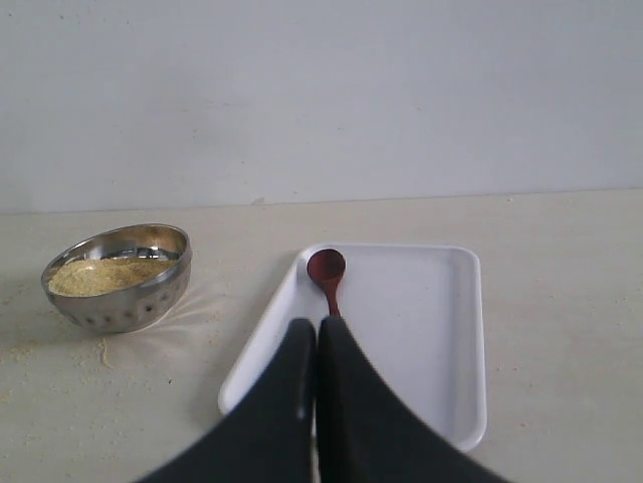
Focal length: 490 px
| the point at x=68, y=128 distance to camera | 72.7 centimetres |
| the point at x=290, y=44 range from camera | 61.3 centimetres |
| camera range gap the point at x=208, y=232 over the point at x=337, y=439 | 60.4 centimetres |
| farthest of the point at x=271, y=383 and the point at x=303, y=121 | the point at x=303, y=121 |
| distance from camera to the point at x=427, y=232 | 60.1 centimetres |
